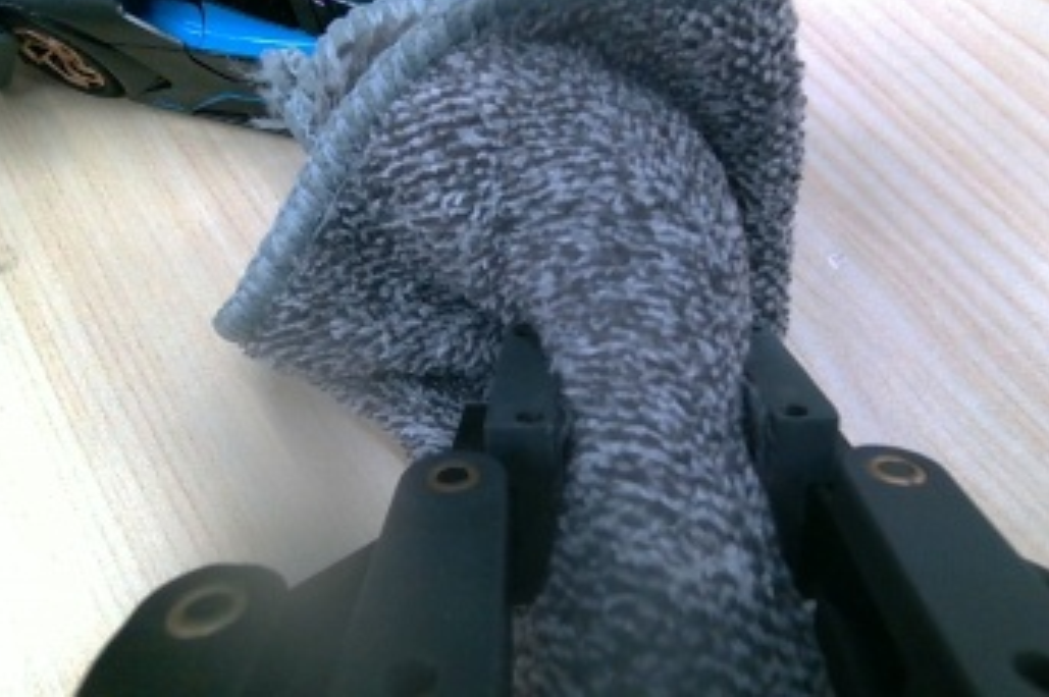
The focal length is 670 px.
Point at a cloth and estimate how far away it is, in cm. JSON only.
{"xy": [585, 224], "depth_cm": 8.1}
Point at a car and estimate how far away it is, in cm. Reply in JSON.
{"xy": [157, 22], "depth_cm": 11.8}
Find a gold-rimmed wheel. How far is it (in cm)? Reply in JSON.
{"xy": [50, 53], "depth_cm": 13.2}
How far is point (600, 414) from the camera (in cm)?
7.3
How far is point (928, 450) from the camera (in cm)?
11.5
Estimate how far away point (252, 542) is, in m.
0.11
